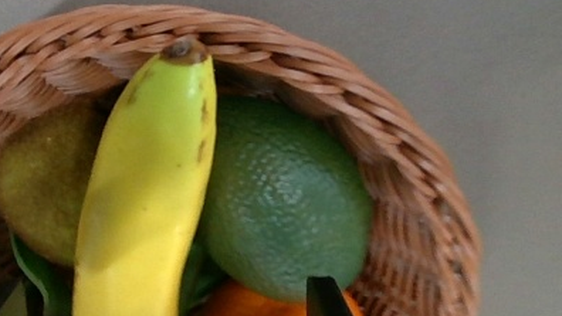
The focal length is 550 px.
Prompt: The banana is the target. How far do I shift sideways and vertically to align? A rough figure will do. Answer in a sentence.
Response: Adjust 0.00 m left and 0.04 m up.

